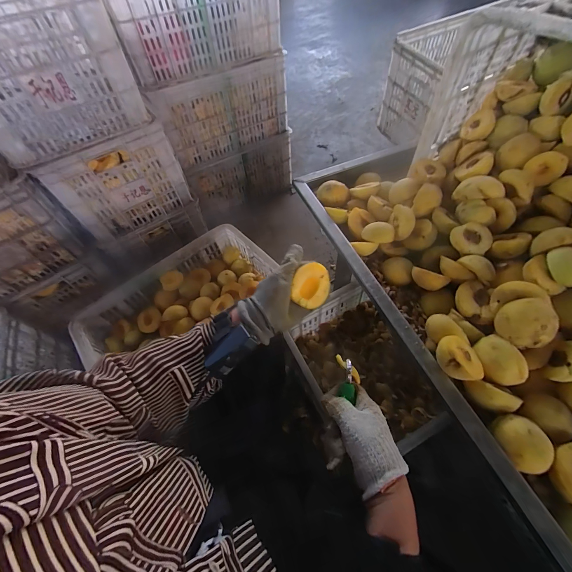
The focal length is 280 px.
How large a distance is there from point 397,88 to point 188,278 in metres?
0.95

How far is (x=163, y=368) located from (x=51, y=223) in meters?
0.67

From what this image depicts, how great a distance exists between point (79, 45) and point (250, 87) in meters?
0.55

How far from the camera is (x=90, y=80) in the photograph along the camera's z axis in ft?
1.98

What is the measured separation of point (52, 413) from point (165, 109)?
953 millimetres

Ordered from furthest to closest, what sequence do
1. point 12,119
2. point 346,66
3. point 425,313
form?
point 346,66
point 12,119
point 425,313

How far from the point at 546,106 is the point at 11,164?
110.9cm

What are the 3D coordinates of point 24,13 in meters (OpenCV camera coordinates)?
(-0.473, -0.491, 0.497)

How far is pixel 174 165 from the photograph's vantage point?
83.0 centimetres

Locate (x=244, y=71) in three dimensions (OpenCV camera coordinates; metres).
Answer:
(-0.140, -0.723, 0.928)

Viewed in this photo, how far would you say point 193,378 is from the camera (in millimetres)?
352

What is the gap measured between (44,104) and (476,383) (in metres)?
0.98

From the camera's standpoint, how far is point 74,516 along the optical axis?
183 millimetres

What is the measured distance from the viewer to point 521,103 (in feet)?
1.77

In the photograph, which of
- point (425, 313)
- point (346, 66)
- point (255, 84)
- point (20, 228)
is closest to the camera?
point (425, 313)

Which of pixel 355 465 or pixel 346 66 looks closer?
pixel 355 465

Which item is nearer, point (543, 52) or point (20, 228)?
point (543, 52)

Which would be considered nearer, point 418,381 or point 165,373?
point 165,373

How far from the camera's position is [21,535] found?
15.6cm

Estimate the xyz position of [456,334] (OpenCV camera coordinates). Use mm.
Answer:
(266, 76, 428)

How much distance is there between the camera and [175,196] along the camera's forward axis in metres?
0.90

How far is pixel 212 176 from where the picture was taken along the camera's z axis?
1.12 m

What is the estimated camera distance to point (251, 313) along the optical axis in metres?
0.38
